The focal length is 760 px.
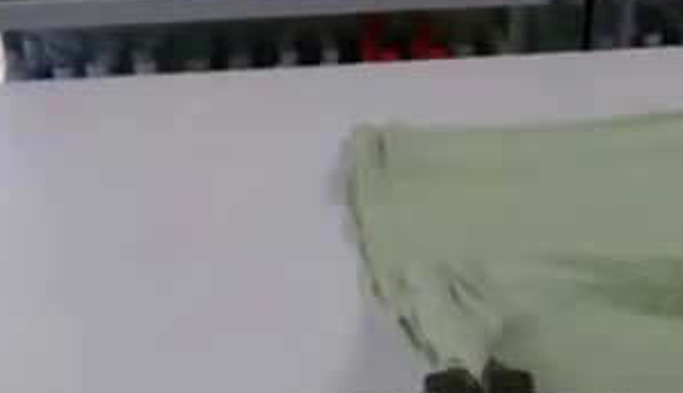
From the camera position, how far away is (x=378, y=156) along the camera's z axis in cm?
44.1

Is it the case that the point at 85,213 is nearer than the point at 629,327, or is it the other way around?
the point at 629,327

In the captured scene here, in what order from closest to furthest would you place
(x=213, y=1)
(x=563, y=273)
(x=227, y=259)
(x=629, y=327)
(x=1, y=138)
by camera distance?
(x=629, y=327) < (x=563, y=273) < (x=227, y=259) < (x=1, y=138) < (x=213, y=1)

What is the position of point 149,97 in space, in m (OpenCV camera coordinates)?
(-0.135, -0.071, 0.558)

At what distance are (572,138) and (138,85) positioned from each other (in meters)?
0.320

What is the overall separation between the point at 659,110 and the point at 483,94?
122 mm

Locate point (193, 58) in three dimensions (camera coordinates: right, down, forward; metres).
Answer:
(-0.239, -0.227, 1.279)

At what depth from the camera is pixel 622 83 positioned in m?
0.541

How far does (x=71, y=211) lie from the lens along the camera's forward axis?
1.394 feet

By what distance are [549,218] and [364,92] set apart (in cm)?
20.6

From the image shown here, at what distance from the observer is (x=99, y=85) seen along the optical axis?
0.580 meters

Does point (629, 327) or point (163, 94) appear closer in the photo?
point (629, 327)

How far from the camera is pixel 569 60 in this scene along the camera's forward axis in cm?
58.1

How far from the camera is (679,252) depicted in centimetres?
34.2

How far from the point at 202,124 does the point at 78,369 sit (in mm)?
228

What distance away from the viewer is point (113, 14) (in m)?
1.080

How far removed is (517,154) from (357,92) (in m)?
0.150

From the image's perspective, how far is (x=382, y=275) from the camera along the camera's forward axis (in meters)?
0.350

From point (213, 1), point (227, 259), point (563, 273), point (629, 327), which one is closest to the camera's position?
point (629, 327)

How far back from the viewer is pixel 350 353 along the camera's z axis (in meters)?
0.312

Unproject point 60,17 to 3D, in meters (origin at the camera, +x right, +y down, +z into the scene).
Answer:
(-0.379, -0.245, 1.079)

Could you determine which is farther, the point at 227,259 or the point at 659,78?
the point at 659,78

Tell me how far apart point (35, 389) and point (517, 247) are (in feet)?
0.705
